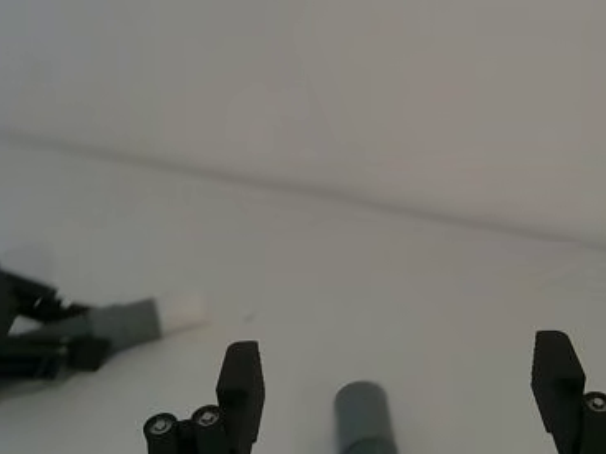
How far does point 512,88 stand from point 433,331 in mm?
200

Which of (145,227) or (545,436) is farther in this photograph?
(145,227)

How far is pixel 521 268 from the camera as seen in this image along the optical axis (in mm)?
440

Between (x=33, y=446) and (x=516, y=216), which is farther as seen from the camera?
(x=516, y=216)

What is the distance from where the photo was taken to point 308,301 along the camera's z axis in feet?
1.360

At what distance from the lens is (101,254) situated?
1.570 ft

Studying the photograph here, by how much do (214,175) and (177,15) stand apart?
0.472ft

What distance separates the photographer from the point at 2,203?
0.541m

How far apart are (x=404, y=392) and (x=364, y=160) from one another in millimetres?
247

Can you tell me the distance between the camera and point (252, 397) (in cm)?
15.7

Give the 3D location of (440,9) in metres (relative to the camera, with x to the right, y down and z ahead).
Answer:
(0.099, -0.157, 0.455)

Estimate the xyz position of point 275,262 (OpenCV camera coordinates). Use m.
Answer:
(-0.018, 0.025, 0.457)

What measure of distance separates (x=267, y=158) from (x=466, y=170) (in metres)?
0.178

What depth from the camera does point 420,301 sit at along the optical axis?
0.410 meters

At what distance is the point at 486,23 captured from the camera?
1.474 feet

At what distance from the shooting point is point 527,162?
49.5cm

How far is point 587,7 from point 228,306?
312mm

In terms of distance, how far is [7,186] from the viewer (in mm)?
560

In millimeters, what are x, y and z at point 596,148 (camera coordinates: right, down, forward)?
(223, -60, 470)

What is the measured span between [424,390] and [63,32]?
1.444ft
